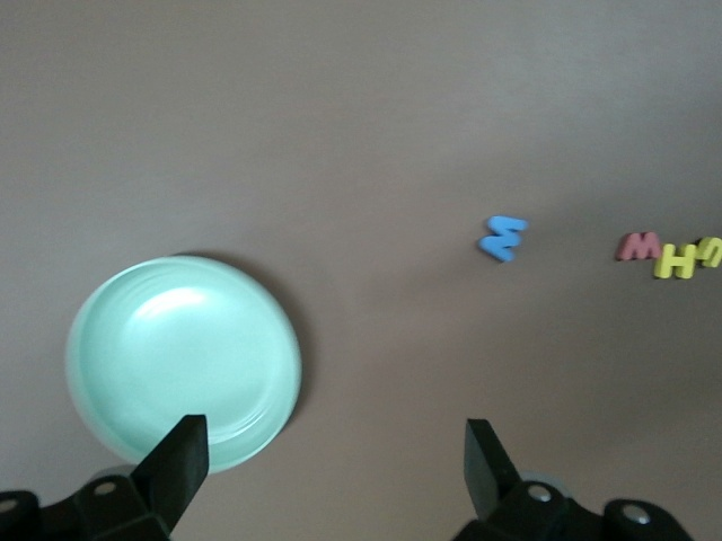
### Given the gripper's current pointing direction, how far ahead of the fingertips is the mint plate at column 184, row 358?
23.6 cm

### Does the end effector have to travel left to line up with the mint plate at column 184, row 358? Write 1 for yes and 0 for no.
1

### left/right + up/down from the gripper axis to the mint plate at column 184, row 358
left 15.7 cm / down 3.6 cm

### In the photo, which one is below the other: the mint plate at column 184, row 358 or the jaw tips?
the jaw tips

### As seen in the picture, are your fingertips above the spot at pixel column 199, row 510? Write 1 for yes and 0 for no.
1

